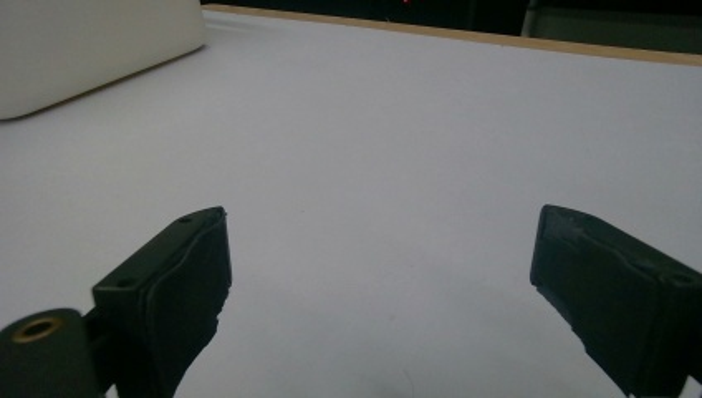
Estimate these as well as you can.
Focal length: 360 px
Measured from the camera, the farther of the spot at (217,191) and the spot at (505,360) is the spot at (217,191).
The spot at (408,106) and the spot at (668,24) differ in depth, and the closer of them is the spot at (408,106).
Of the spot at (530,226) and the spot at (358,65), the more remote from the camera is the spot at (358,65).
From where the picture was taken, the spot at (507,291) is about 15.9 centimeters away.
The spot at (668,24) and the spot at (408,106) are 142.5 centimeters apart.
